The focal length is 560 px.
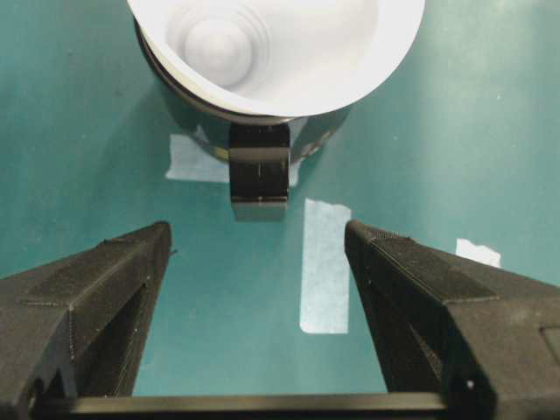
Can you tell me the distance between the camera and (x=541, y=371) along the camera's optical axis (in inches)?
2.74

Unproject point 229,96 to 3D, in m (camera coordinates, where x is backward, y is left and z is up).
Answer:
(-0.135, 0.010, 0.027)

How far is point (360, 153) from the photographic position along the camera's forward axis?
0.712 ft

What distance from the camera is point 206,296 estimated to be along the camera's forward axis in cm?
20.7

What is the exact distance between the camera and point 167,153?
217 millimetres

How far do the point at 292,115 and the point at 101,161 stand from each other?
0.11 m

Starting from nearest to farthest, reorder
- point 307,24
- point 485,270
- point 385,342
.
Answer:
point 485,270 → point 385,342 → point 307,24

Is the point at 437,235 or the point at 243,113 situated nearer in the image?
the point at 243,113

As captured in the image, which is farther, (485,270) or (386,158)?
(386,158)

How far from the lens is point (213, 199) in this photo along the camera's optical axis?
0.21 m

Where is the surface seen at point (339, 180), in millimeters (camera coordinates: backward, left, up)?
(-215, -27, 10)

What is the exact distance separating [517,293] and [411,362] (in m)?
0.04

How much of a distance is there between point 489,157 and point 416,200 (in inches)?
1.33

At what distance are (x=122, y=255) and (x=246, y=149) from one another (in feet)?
0.17

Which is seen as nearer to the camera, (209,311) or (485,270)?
(485,270)

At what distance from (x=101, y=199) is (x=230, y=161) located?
0.270 feet

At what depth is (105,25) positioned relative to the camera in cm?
22.6

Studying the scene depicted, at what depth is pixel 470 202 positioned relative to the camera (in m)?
0.21

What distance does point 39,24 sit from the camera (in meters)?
0.23

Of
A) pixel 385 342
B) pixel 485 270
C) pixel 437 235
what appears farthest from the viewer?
pixel 437 235

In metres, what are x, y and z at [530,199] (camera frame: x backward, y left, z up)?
(-0.214, -0.101, 0.002)

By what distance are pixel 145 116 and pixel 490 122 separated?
0.447 feet

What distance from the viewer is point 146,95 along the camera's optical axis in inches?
8.70
